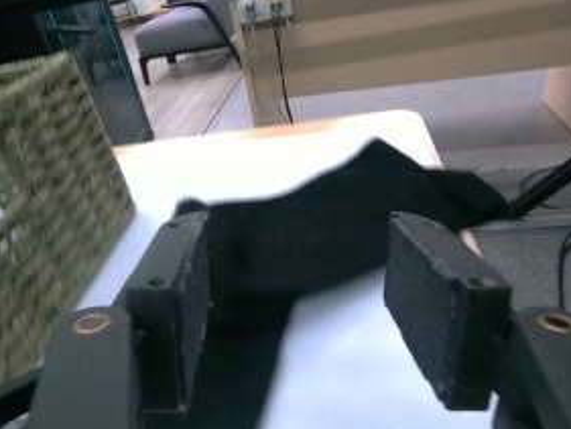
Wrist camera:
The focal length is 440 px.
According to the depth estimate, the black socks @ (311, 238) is 24.0 cm from the camera.
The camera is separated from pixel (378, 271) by 23.4 cm.
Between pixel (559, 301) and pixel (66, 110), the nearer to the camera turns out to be pixel (66, 110).
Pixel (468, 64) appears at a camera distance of 140.3 cm.
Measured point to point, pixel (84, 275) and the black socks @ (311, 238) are 14.0 cm apart.
